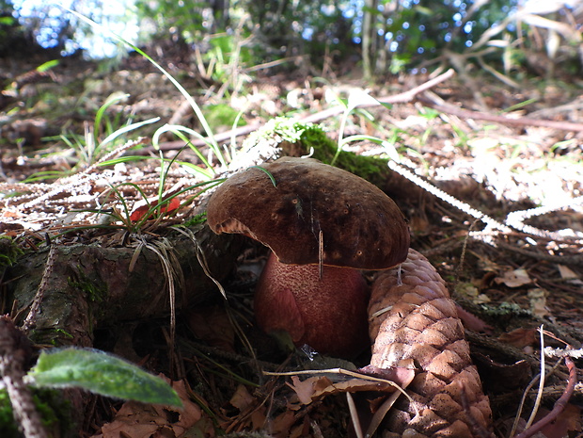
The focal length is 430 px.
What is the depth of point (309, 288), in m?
0.25
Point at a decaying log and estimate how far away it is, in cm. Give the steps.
Location: (116, 284)
Edges: (16, 305), (234, 258)
Size in pixels = sqrt((234 - 16)^2 + (305 - 258)^2) = 223 px
Real size: about 10.6 cm
Distance from the camera = focal length * real size / size in pixels = 430 * 10.6 / 223 = 20.4 cm
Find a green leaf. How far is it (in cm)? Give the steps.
Location: (100, 376)
Edges: (38, 363), (177, 395)
Size in pixels = sqrt((177 - 38)^2 + (395 - 363)^2) = 143 px
Real size: about 4.2 cm
Distance from the camera = focal length * real size / size in pixels = 430 * 4.2 / 143 = 12.6 cm
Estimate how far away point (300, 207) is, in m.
0.20
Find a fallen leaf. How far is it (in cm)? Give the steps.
Location: (350, 383)
Edges: (293, 390), (414, 375)
Size in pixels = sqrt((414 - 293)^2 + (390 - 375)^2) = 122 px
Real size: about 5.2 cm
Distance from the camera = focal length * real size / size in pixels = 430 * 5.2 / 122 = 18.3 cm
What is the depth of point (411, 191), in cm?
36.1
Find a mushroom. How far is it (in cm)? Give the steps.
Location: (312, 246)
Edges: (267, 163), (365, 348)
Size in pixels = sqrt((365 - 267)^2 + (348 - 163)^2) = 209 px
Real size: about 10.3 cm
Distance from the camera = focal length * real size / size in pixels = 430 * 10.3 / 209 = 21.2 cm
